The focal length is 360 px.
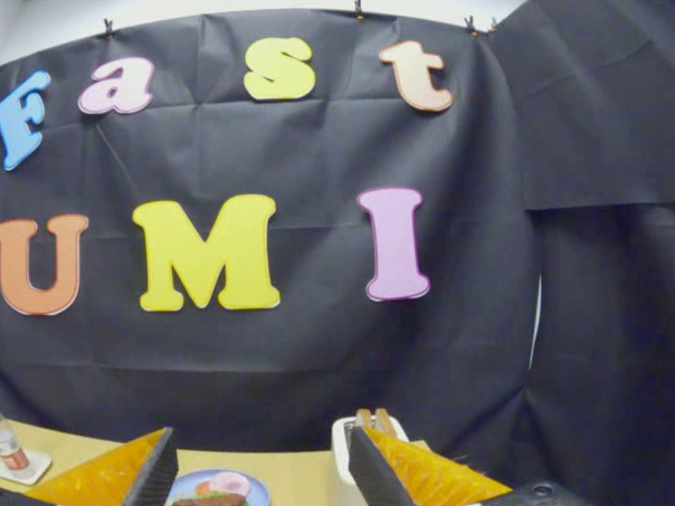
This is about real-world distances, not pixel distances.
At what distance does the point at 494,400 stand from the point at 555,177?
67.6cm

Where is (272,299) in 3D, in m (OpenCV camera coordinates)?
(-0.149, 0.123, 0.811)

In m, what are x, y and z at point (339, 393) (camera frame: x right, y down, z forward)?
(0.016, 0.388, 0.814)

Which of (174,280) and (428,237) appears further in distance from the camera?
(428,237)

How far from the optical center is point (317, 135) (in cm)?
88.6

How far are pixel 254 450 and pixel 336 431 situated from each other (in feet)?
1.231

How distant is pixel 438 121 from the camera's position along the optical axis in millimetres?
922

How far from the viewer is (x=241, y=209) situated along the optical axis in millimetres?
828

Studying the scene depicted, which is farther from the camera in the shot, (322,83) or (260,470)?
(322,83)

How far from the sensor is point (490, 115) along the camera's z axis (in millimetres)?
904

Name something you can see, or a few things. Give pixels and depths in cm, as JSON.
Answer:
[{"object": "small bottle", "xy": [1, 436], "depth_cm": 35.5}]

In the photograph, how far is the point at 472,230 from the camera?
0.879m

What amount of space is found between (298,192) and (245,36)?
62.3 cm

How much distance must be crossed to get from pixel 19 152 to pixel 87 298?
596mm

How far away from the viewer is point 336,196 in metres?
0.870

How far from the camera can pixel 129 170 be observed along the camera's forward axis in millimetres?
784

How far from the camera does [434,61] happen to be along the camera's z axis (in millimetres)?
955
